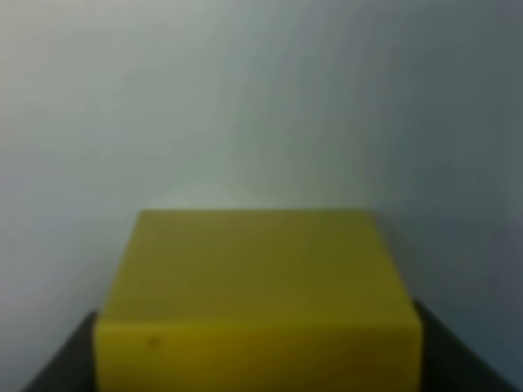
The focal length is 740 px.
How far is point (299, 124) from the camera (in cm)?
13.0
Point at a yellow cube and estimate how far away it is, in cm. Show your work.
Location: (254, 329)
Edge pixels: (96, 328), (420, 328)
Apparent size = 420 - 96 = 324 px
True size ≈ 4.1 cm
Depth = focal length · true size / apparent size = 740 · 4.1 / 324 = 9.4 cm
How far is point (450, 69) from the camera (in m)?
0.127
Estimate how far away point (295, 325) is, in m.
0.093
